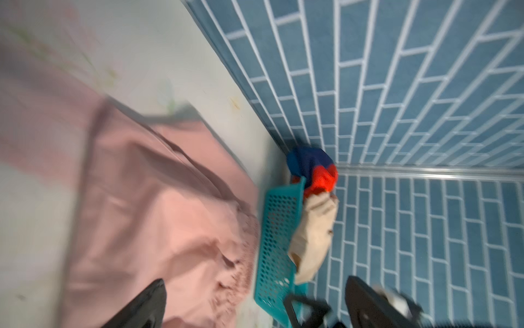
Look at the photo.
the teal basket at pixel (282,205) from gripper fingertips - 38.9 centimetres
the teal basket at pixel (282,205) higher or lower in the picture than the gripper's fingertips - higher
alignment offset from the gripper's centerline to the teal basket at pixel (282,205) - right 7.6 centimetres, down 18.6 centimetres
